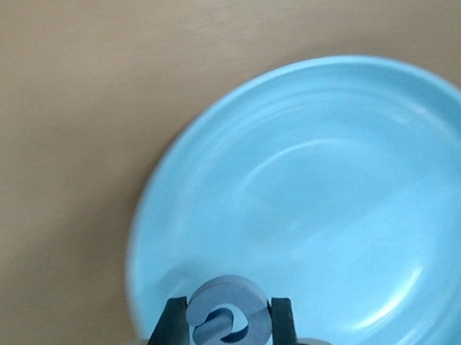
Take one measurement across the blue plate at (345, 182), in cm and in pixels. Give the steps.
Actual span ≈ 14.7 cm
Edges: (310, 337), (360, 57)
Span in the image = √((360 − 310)² + (337 − 57)²) = 284 px
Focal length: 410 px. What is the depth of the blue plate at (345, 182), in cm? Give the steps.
Depth = focal length × actual span ÷ span in the image = 410 × 14.7 ÷ 284 = 21.2 cm
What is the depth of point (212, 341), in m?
0.146
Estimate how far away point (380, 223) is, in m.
0.218
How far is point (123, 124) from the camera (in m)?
0.191
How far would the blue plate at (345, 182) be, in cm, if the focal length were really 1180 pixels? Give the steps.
Depth = focal length × actual span ÷ span in the image = 1180 × 14.7 ÷ 284 = 61.1 cm
